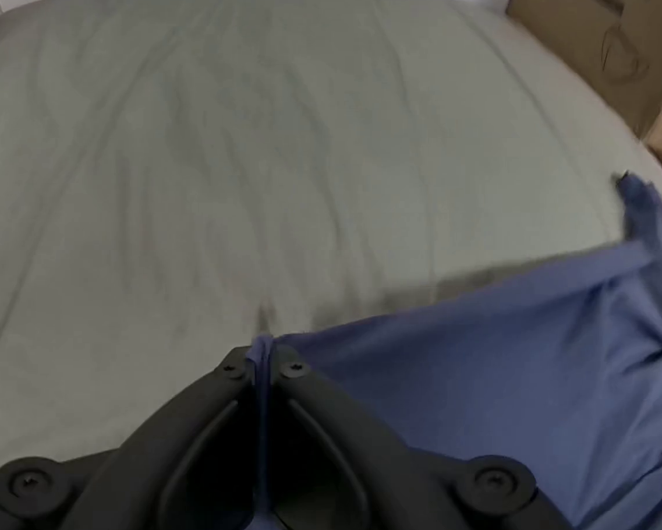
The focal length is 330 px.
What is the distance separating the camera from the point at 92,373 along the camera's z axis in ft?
0.438

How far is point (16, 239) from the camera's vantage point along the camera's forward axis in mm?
151

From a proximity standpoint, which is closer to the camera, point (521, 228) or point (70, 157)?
point (70, 157)

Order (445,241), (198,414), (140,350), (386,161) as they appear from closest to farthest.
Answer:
1. (198,414)
2. (140,350)
3. (445,241)
4. (386,161)

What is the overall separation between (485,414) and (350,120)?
0.781 ft

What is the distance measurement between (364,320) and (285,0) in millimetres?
527

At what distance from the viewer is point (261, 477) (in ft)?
0.293

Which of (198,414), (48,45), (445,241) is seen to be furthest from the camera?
(48,45)

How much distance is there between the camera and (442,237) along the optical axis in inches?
8.69

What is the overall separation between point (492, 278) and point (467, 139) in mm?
148

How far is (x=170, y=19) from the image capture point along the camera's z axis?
33.9 cm

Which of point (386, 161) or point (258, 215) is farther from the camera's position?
point (386, 161)

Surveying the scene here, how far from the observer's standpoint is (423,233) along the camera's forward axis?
0.719 feet

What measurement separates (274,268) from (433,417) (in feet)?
0.387

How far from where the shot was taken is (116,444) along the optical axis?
0.121 metres

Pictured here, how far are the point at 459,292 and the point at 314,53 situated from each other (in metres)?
0.295

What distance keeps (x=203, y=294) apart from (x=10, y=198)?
0.585 ft

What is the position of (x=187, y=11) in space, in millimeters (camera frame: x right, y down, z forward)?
(-200, -379, 361)

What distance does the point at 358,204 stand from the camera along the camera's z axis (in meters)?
0.220

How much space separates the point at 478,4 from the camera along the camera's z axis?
0.713 meters

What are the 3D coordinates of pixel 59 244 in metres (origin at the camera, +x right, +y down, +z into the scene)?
(-0.168, -0.007, 0.158)

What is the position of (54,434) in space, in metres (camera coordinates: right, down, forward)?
(-0.129, 0.093, 0.112)
